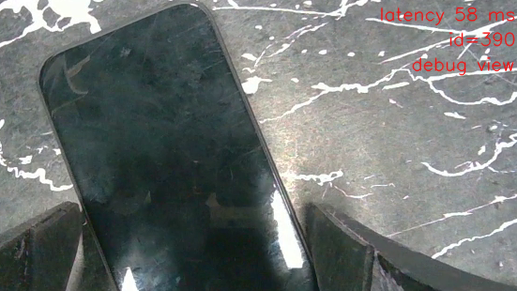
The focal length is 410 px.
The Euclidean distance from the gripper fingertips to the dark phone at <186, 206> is 0.5 centimeters.
